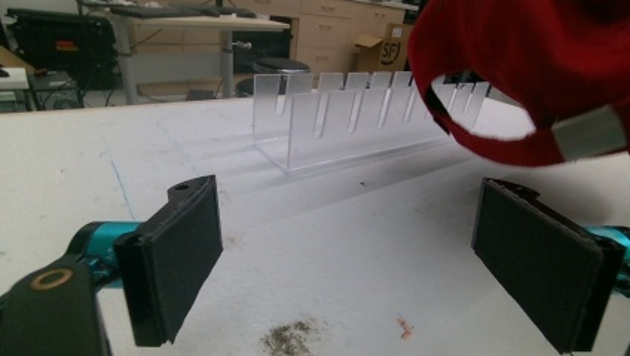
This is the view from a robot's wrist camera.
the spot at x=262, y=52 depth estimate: 229.0 centimetres
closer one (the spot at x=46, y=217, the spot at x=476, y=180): the spot at x=46, y=217
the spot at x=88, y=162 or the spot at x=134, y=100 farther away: the spot at x=134, y=100
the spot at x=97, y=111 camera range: 34.5 centimetres
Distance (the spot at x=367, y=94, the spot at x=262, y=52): 220.4 centimetres
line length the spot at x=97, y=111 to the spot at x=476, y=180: 39.8 centimetres
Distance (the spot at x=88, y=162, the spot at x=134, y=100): 163.7 centimetres
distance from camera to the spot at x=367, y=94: 28.8 centimetres
